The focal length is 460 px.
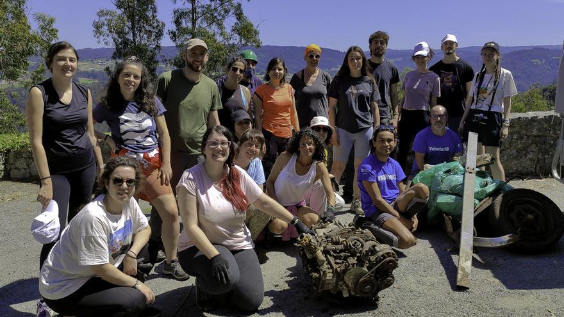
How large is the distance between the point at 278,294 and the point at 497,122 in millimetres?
3619

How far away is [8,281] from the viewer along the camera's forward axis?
13.4 ft

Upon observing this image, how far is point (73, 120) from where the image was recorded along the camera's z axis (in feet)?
11.2

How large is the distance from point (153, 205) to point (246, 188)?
89 centimetres

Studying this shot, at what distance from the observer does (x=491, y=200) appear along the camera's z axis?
4.79m

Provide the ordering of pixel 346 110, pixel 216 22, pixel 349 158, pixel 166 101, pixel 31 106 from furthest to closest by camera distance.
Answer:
pixel 216 22 > pixel 349 158 > pixel 346 110 > pixel 166 101 > pixel 31 106

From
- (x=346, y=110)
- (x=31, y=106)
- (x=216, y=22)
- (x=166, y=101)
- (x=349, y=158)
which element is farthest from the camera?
(x=216, y=22)

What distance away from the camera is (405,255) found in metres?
4.44

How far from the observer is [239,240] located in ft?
11.6

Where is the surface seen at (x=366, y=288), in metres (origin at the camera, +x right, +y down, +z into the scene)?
(0.60, 0.93, 3.31)

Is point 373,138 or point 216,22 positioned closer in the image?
point 373,138

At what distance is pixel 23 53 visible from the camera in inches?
706

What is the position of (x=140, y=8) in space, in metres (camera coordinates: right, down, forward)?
(-6.03, -6.43, 19.67)

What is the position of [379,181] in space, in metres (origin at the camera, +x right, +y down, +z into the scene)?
(1.00, 0.24, 4.72)

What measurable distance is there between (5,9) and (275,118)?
55.3ft

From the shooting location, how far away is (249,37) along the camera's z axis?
20.4 meters

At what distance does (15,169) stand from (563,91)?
888cm

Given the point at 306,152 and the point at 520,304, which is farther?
the point at 306,152

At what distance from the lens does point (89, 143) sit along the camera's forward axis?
11.8ft

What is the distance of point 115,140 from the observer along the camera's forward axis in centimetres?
380

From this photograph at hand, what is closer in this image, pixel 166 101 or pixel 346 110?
pixel 166 101

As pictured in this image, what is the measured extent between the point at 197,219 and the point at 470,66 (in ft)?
15.0

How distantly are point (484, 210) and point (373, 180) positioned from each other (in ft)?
4.14
